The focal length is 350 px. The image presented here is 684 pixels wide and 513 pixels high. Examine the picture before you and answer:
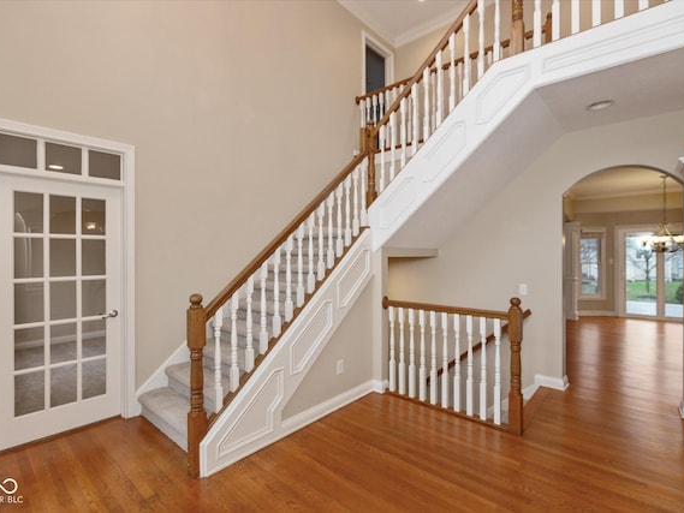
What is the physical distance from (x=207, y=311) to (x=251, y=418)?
885 millimetres

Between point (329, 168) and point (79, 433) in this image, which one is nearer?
point (79, 433)

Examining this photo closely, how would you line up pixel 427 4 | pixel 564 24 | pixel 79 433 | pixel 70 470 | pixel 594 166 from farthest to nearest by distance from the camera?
pixel 427 4 > pixel 564 24 > pixel 594 166 > pixel 79 433 > pixel 70 470

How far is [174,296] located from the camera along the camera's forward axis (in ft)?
11.2

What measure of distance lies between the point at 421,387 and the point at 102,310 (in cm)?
299

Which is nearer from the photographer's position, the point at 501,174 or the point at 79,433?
the point at 79,433

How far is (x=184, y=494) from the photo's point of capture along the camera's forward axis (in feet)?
6.98

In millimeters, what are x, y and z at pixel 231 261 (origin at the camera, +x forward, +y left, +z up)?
(3825, 1201, -52)

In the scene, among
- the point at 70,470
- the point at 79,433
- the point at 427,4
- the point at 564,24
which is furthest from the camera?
the point at 427,4

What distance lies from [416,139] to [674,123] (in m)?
2.43

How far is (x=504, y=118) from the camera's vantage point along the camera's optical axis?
2.96 metres

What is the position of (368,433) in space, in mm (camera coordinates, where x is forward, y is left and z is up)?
(2827, -219, -1440)

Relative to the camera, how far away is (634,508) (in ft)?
6.32

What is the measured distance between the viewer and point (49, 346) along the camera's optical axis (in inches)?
110

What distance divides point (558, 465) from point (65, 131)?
4.39 m

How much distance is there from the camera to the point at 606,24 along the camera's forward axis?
247 centimetres

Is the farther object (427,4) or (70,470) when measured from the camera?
(427,4)

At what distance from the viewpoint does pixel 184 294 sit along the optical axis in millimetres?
3479

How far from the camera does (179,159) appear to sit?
344 cm

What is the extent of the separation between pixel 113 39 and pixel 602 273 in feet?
35.4

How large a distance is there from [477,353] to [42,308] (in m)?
4.61

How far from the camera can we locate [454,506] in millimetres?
1985

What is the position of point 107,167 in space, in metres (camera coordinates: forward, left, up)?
(3.05, 2.01, 0.77)
